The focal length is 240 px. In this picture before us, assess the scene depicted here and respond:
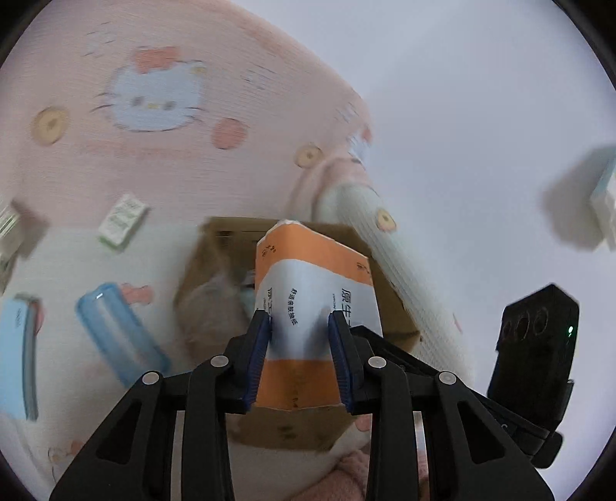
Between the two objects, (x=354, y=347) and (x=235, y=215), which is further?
(x=235, y=215)

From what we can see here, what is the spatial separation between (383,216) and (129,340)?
503 millimetres

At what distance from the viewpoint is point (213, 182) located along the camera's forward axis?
1.412ft

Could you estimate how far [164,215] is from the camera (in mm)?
389

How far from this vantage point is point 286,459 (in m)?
0.270

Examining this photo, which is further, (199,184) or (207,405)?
(199,184)

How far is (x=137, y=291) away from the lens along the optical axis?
0.972 ft

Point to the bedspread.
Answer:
(77,270)

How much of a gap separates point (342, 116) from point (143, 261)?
535 millimetres

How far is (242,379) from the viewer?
72mm

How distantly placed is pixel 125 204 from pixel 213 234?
222mm

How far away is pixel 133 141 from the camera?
27.5 centimetres

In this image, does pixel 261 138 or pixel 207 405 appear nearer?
pixel 207 405

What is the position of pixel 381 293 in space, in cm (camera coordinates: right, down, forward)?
(13.2, 6.6, 39.4)

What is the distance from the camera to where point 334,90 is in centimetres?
44.6

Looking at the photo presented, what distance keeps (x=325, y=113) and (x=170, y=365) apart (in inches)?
22.81

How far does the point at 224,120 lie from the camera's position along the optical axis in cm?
36.4

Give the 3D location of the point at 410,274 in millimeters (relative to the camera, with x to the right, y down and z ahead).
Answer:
(197, 34, 412)
